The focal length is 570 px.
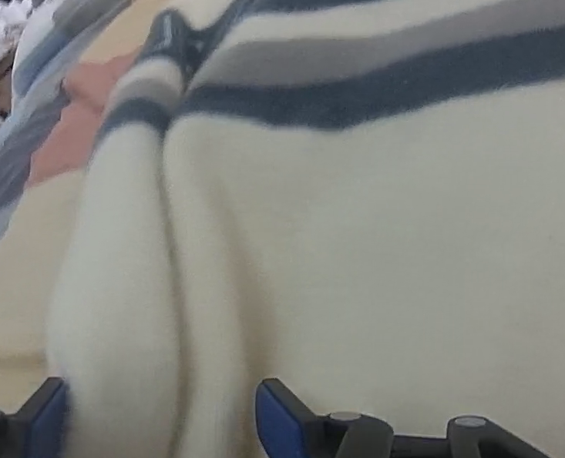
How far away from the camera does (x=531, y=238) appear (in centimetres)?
15.8

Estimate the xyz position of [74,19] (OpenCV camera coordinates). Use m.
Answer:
(-0.297, -0.318, 0.771)

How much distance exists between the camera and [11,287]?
41.2 cm

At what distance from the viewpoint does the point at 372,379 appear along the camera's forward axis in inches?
6.49

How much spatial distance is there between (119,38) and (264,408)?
1.952ft

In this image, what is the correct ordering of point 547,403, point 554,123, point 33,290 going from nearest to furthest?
point 547,403, point 554,123, point 33,290

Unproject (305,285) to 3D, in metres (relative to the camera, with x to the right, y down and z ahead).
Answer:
(0.008, 0.019, 0.196)

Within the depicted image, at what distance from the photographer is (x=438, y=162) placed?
19.9 centimetres

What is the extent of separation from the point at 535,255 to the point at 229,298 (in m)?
0.100

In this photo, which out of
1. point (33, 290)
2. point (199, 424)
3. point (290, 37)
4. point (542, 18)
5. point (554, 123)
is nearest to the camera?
point (199, 424)

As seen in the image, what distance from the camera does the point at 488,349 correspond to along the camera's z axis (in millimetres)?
149

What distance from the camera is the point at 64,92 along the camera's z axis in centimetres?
63.1

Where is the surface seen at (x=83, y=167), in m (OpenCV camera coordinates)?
(-0.176, -0.057, 0.487)

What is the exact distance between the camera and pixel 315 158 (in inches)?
8.92

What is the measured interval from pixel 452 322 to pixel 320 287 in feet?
0.164

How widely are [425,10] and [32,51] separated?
30.14 inches

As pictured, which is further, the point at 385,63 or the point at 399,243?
the point at 385,63

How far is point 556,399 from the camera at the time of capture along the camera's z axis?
13.0cm

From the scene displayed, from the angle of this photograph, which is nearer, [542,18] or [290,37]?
[542,18]

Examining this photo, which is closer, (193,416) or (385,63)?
(193,416)

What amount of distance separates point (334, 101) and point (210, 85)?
7.7cm

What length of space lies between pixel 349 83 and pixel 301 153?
0.137 ft

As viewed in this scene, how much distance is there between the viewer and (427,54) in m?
0.233
